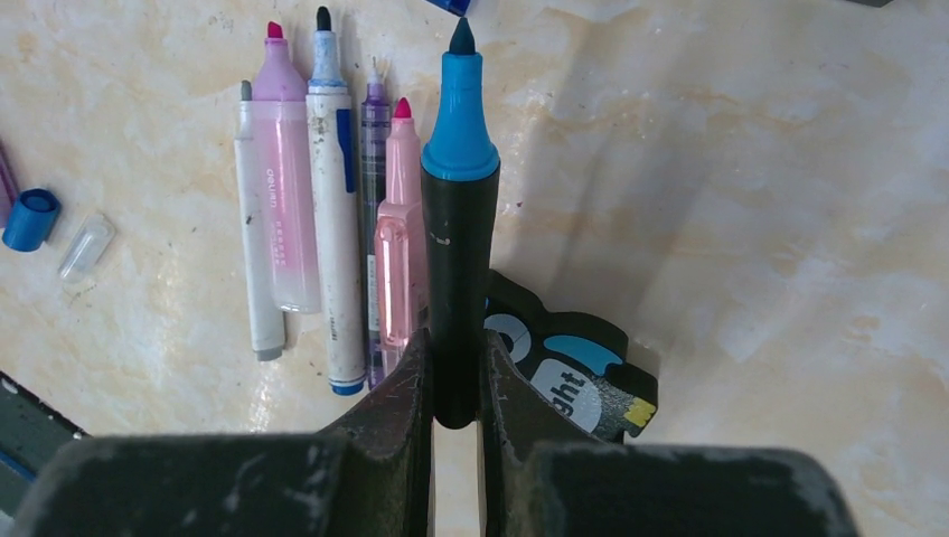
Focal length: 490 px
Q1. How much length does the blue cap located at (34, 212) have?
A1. about 1.3 inches

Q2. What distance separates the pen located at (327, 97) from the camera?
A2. about 6.2 inches

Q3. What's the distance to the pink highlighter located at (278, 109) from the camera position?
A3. about 6.4 inches

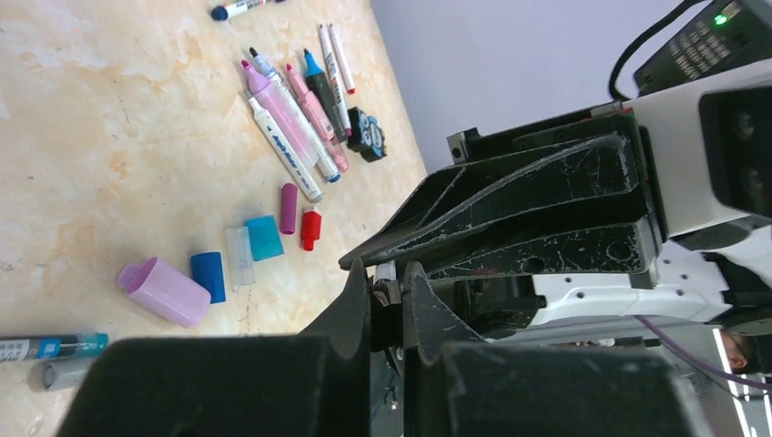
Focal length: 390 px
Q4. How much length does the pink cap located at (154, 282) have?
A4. about 1.9 inches

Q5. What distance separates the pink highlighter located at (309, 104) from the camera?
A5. about 14.9 inches

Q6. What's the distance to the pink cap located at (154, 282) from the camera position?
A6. about 7.8 inches

